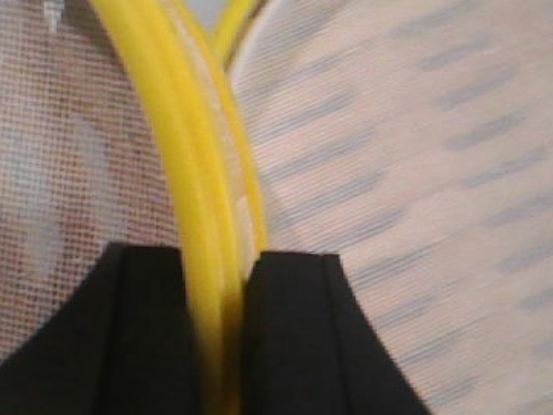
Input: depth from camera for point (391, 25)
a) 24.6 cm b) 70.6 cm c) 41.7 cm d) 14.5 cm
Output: a) 24.6 cm
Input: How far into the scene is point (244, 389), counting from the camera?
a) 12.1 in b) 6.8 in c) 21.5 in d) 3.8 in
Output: d) 3.8 in
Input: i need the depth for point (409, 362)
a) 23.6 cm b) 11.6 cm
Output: a) 23.6 cm
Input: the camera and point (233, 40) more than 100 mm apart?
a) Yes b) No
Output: a) Yes
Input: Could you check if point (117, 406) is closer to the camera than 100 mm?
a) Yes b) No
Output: a) Yes
